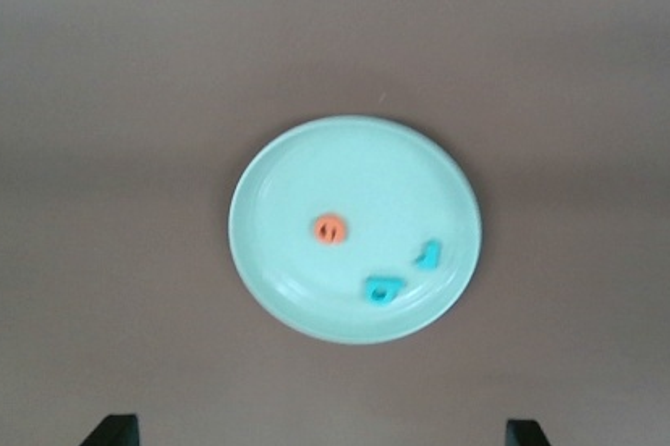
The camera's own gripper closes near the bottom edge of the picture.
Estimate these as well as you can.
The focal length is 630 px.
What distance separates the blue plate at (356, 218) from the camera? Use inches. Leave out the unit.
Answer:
20.1
